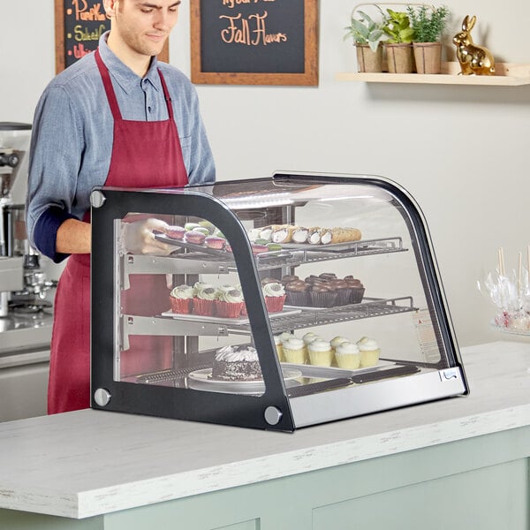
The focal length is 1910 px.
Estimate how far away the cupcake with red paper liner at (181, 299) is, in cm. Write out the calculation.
Endpoints: (181, 284), (181, 314)
True size ≈ 7.9 cm
Size in pixels = 314 − 284 = 30 px
Distance = focal length × true size ÷ size in pixels = 1910 × 7.9 ÷ 30 = 503.0 cm
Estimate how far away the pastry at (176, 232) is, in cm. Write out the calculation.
Endpoints: (165, 232), (185, 232)
True size ≈ 5.3 cm
Size in pixels = 185 − 165 = 20 px
Distance = focal length × true size ÷ size in pixels = 1910 × 5.3 ÷ 20 = 506.1 cm
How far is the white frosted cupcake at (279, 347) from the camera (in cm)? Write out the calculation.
Endpoints: (277, 335), (282, 361)
True size ≈ 7.2 cm
Size in pixels = √((282 − 277)² + (361 − 335)²) = 26 px
Distance = focal length × true size ÷ size in pixels = 1910 × 7.2 ÷ 26 = 528.9 cm
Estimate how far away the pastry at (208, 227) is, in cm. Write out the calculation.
Endpoints: (201, 220), (217, 235)
True size ≈ 5.6 cm
Size in pixels = √((217 − 201)² + (235 − 220)²) = 22 px
Distance = focal length × true size ÷ size in pixels = 1910 × 5.6 ÷ 22 = 486.2 cm
